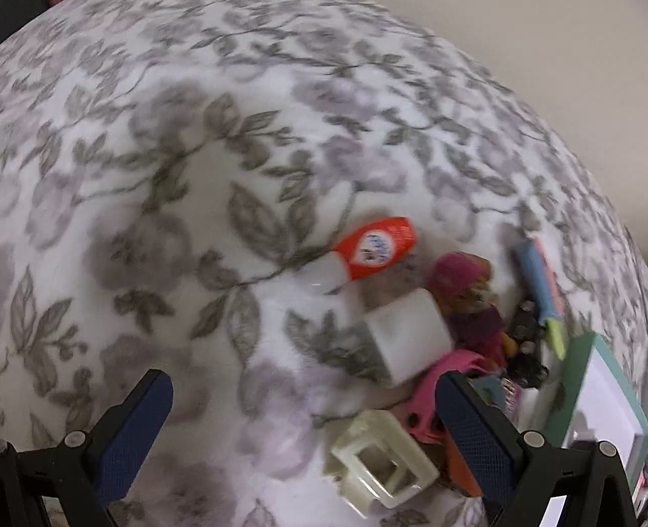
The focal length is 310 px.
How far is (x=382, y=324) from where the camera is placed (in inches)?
6.16

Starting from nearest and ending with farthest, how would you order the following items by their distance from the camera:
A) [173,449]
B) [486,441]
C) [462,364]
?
[486,441], [173,449], [462,364]

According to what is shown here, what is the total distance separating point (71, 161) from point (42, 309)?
112mm

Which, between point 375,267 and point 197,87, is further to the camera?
point 197,87

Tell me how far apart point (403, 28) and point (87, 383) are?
50.8 centimetres

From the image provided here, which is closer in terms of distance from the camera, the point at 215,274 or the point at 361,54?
the point at 215,274

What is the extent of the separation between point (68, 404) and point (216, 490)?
99mm

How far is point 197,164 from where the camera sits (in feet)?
0.62

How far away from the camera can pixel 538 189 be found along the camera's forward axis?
0.897ft

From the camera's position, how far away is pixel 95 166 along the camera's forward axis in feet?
0.56

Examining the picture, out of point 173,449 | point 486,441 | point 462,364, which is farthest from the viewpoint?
point 462,364

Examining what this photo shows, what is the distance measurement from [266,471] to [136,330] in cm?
10.6

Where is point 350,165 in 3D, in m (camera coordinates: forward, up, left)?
(0.217, 0.070, -0.020)

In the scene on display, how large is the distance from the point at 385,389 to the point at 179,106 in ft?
0.81

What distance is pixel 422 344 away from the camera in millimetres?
158

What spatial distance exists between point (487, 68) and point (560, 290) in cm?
33.8

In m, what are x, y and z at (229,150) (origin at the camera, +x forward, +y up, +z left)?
(0.198, 0.078, 0.063)

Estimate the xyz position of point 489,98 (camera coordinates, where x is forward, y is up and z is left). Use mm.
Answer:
(316, 210, -212)

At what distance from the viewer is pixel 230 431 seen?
0.14m

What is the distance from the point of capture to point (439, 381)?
10.6 centimetres

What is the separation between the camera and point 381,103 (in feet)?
0.82

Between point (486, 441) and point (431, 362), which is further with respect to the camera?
point (431, 362)

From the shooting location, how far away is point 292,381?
0.522 feet
